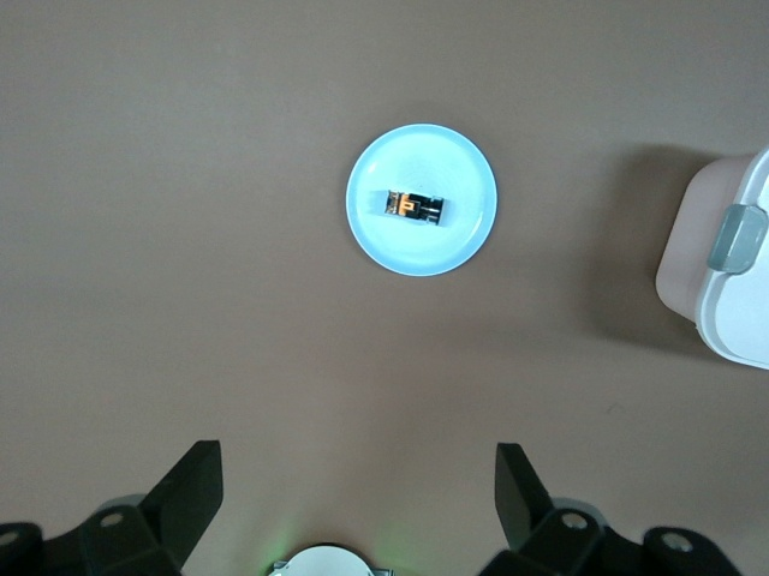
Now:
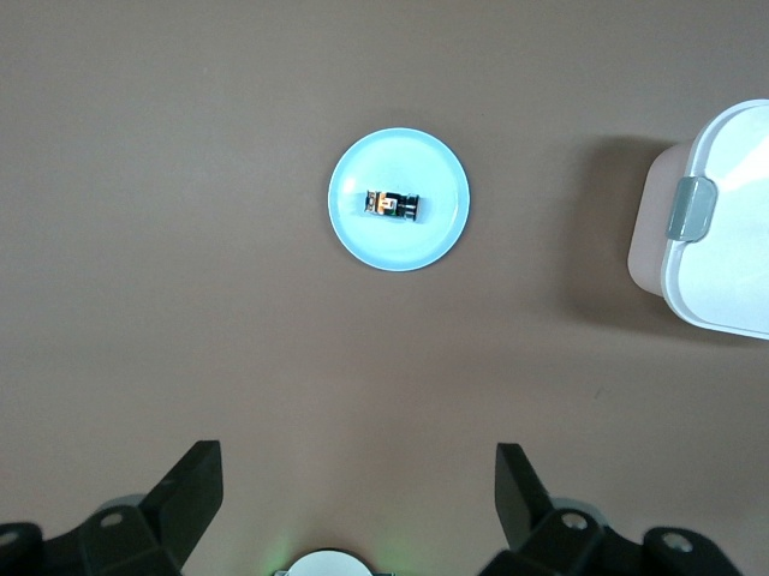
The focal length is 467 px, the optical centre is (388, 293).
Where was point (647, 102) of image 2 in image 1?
[694, 109]
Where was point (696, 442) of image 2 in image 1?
[705, 460]
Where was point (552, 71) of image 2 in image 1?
[595, 70]
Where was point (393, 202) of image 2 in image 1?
[416, 204]
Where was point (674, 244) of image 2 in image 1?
[715, 274]
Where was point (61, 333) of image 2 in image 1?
[62, 319]
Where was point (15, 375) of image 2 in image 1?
[14, 359]
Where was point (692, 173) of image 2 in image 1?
[743, 200]
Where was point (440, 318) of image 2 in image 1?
[456, 325]
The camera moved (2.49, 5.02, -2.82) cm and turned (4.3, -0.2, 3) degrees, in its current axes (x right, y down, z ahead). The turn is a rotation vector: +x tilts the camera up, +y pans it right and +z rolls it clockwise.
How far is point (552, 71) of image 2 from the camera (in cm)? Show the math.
In image 1: (595, 70)
Lens distortion: small
Corrected for the turn = (595, 70) rotated by (-4.3, 0.2, -3) degrees = (579, 101)
Shift in y = 101 − 71 = 30 px
Pixels from centre = 101 − 293 = -192 px
Depth = (focal length × move down − pixels from centre × move ahead) ÷ shift = (467 × 5.02 − (-192) × (-2.82)) ÷ 30 = (2344.34 − 541.44) ÷ 30 = 1802.9 ÷ 30 = 60.1 cm
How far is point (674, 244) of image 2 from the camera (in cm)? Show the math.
In image 1: (715, 274)
Lens distortion: small
Corrected for the turn = (715, 274) rotated by (-4.3, 0.2, -3) degrees = (716, 292)
Shift in y = 292 − 244 = 48 px
Pixels from centre = 292 − 293 = -1 px
Depth = (focal length × move down − pixels from centre × move ahead) ÷ shift = (467 × 5.02 − (-1) × (-2.82)) ÷ 48 = (2344.34 − 2.82) ÷ 48 = 2341.52 ÷ 48 = 48.8 cm
